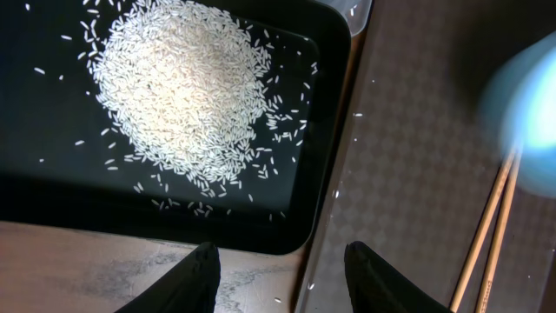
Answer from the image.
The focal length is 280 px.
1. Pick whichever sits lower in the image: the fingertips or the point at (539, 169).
The fingertips.
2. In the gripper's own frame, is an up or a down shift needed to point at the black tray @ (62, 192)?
Down.
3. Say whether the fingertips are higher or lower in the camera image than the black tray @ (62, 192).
Lower.
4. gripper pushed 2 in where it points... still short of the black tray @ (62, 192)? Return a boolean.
True
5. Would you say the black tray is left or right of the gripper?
Left.
